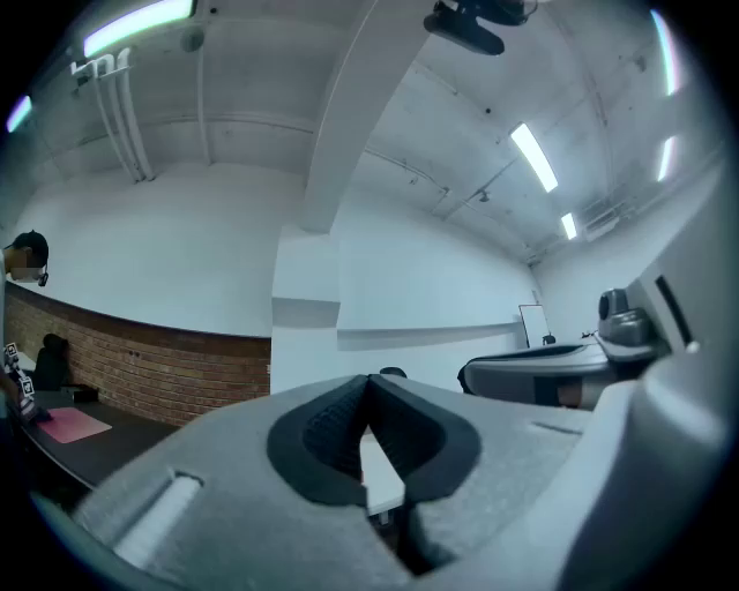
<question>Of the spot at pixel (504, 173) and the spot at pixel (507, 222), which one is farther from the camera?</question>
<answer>The spot at pixel (507, 222)</answer>
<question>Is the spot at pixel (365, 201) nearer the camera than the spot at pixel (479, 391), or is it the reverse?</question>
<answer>The spot at pixel (479, 391)</answer>
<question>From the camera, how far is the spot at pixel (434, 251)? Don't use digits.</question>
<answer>One hundred ninety-nine centimetres</answer>
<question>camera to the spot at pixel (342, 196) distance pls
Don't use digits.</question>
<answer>Ninety-four centimetres</answer>
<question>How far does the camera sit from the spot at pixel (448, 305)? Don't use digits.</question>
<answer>One hundred seventy-three centimetres</answer>
